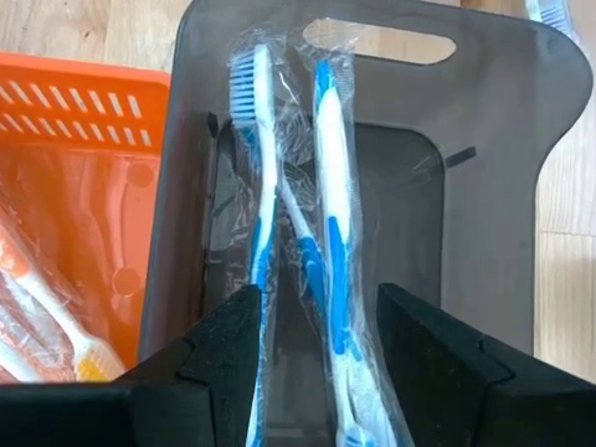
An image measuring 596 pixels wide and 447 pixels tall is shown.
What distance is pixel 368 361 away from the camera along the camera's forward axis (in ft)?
0.574

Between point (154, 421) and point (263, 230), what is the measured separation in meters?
0.119

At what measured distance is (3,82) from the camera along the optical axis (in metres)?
0.140

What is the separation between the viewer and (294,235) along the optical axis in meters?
0.186

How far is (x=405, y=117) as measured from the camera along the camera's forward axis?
0.659 ft

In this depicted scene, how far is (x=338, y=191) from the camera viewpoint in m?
0.159

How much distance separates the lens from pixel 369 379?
0.573 feet

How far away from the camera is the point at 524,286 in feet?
0.516

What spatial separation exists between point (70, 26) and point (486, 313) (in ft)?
0.779

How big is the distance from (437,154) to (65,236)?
188mm

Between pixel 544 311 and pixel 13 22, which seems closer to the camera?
pixel 13 22

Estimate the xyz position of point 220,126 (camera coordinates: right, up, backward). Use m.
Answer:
(-0.037, 0.046, -0.188)

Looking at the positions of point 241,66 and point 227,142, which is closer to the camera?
point 241,66

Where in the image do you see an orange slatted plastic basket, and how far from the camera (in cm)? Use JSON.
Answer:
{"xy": [65, 162], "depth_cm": 18.3}

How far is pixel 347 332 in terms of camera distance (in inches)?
6.65

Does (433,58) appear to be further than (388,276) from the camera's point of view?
No

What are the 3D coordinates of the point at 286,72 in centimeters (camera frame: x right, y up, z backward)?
(-0.5, 5.7, -15.2)

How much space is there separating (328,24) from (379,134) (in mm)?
79
